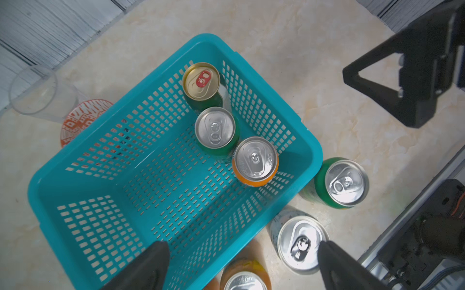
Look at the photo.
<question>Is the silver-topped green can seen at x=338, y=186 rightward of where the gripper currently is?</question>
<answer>Yes.</answer>
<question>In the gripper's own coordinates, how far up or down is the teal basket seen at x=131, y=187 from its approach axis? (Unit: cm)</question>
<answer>11.6 cm down.</answer>
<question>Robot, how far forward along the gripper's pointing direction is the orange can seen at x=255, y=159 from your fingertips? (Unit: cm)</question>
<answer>11.6 cm.</answer>
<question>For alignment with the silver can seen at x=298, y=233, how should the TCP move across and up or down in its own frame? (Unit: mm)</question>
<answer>62 mm to the right; 57 mm down.</answer>
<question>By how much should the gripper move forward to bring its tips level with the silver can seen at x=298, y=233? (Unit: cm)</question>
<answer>5.2 cm.</answer>
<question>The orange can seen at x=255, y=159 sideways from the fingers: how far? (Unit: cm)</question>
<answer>2.4 cm to the right.</answer>
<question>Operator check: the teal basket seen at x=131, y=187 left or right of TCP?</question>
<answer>Left.</answer>
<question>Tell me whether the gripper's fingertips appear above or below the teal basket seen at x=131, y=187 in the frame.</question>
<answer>Below.</answer>
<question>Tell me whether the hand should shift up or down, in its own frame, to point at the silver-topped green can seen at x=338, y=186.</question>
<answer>Down.</answer>
